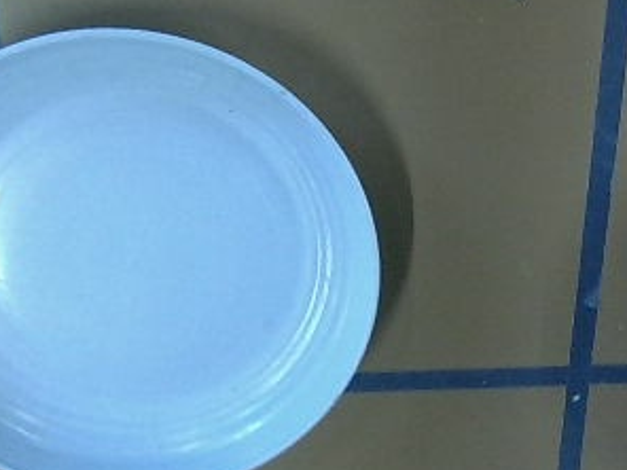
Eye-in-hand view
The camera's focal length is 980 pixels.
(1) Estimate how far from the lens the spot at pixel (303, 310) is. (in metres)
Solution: 0.412 m.
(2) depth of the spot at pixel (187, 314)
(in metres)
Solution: 0.412 m.
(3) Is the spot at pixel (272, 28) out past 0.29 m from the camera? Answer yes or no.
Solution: Yes.
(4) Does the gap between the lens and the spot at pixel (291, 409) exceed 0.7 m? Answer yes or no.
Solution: No.
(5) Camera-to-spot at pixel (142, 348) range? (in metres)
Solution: 0.418 m.
